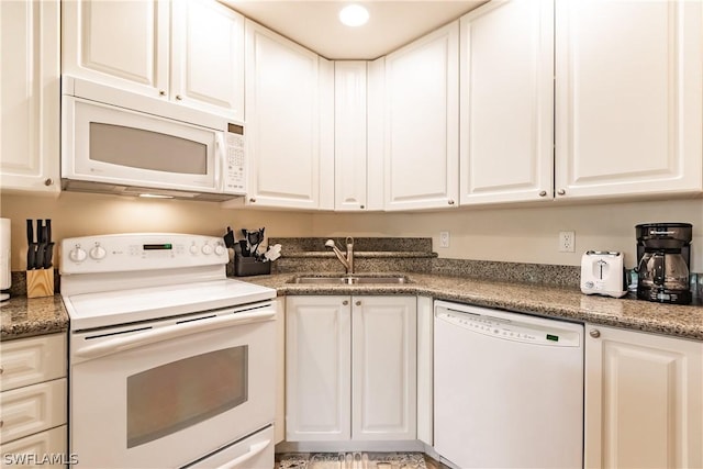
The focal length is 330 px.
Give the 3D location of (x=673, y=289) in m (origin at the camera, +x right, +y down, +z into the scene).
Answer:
(1.24, 0.21, 1.27)

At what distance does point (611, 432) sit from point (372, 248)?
5.45ft

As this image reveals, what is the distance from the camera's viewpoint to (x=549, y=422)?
1259 millimetres

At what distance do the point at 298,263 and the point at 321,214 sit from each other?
19.2 inches

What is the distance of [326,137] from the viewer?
7.09ft

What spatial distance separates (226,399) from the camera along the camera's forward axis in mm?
1423

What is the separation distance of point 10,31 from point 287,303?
4.88ft

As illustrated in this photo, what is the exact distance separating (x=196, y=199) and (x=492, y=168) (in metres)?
1.63

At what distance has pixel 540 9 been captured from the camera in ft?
4.97

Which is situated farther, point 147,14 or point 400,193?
point 400,193

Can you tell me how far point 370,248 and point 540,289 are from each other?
120cm

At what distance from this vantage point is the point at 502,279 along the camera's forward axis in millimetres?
1944

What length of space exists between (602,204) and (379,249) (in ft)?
4.52

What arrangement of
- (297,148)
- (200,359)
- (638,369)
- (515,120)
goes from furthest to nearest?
(297,148)
(515,120)
(200,359)
(638,369)

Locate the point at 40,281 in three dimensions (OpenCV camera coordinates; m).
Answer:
(-1.30, 0.20, 1.38)

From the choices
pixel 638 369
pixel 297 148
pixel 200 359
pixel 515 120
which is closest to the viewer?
pixel 638 369

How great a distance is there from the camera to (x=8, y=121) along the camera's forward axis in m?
1.16

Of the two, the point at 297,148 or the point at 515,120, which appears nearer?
the point at 515,120

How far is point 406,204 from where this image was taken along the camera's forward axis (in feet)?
6.73

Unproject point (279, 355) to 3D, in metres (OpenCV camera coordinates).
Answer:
(-0.37, 0.61, 1.68)

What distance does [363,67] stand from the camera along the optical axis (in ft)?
7.18

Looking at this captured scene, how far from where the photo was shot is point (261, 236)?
2139 millimetres

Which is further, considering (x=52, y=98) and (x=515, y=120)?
(x=515, y=120)
